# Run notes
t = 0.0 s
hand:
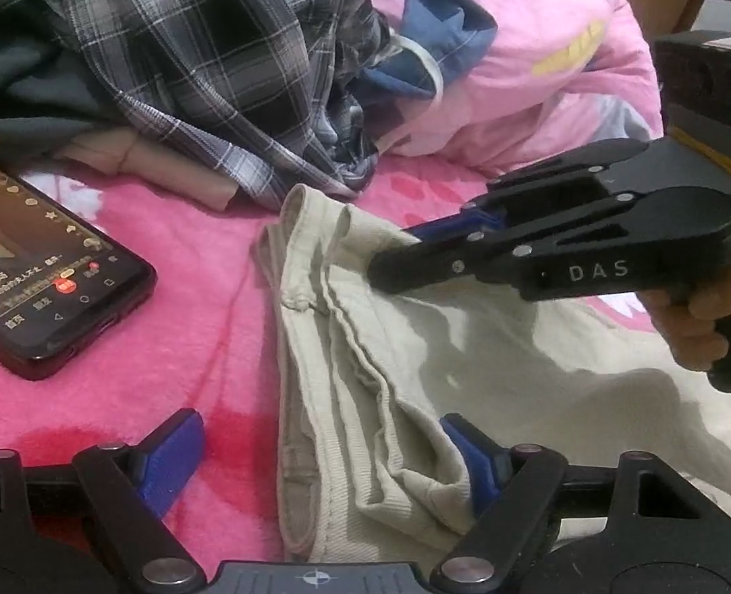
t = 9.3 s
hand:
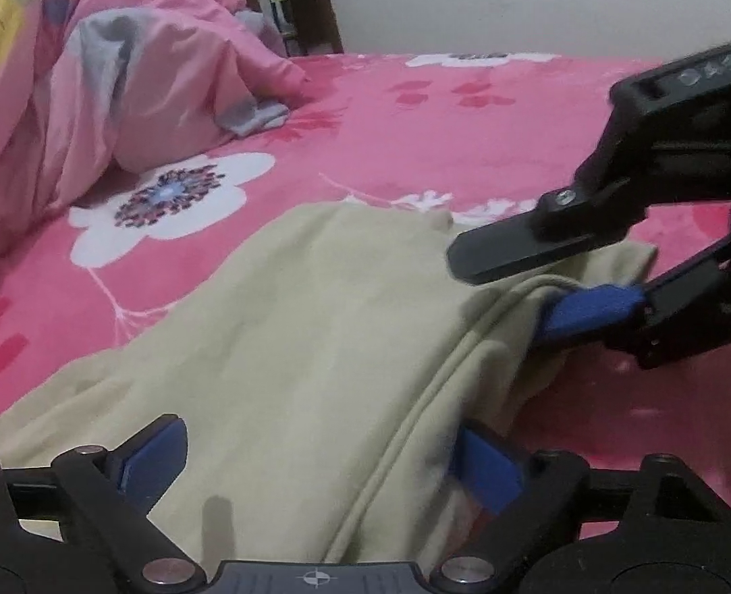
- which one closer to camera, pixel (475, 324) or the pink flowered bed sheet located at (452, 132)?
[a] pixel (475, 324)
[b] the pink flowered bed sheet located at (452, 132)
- a
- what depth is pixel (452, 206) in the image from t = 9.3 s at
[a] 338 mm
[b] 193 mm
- a
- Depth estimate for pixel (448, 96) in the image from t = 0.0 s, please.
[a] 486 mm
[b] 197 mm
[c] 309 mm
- a
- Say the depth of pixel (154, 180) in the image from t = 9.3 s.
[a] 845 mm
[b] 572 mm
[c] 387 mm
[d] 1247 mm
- b
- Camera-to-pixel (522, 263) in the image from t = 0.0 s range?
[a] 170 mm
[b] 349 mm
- a
